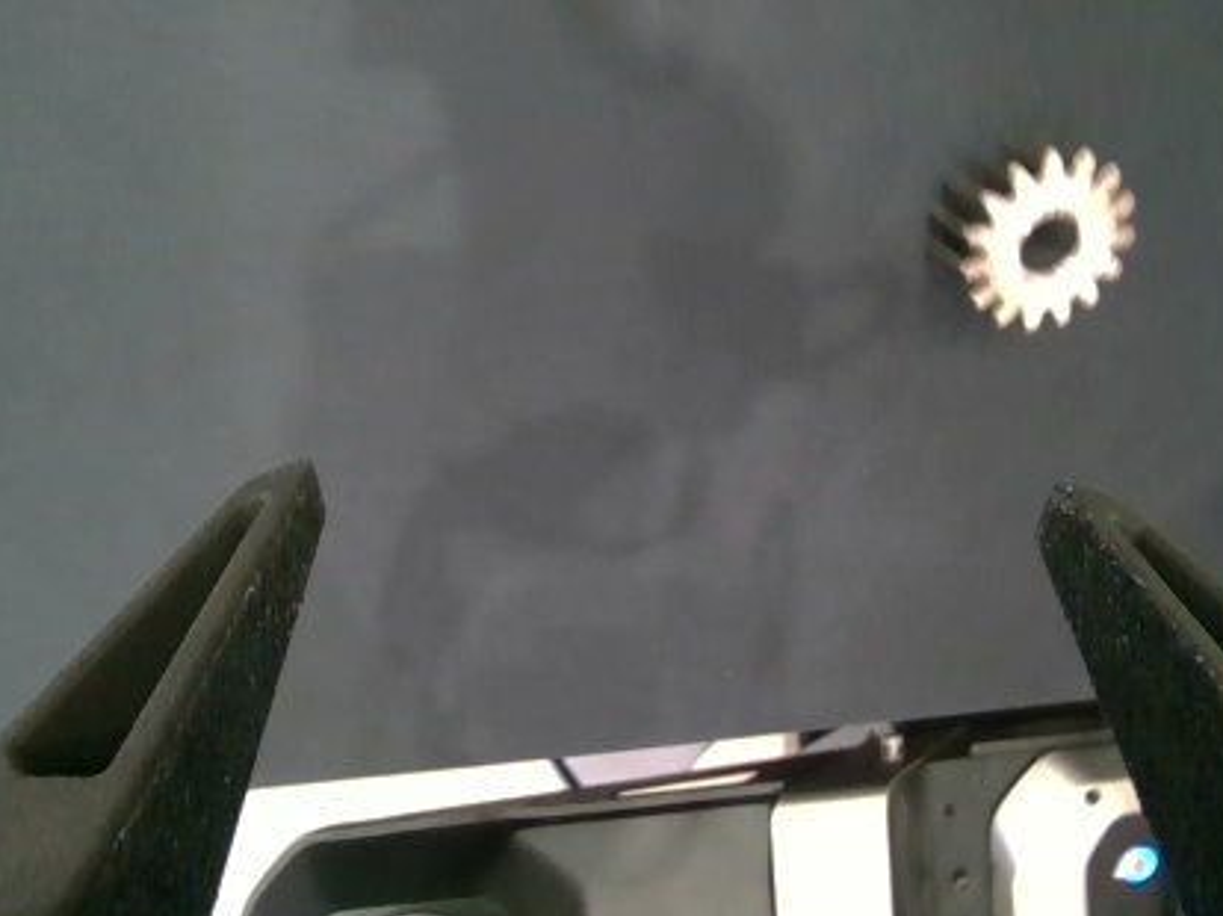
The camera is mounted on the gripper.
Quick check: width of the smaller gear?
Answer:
Around 4.3 cm.
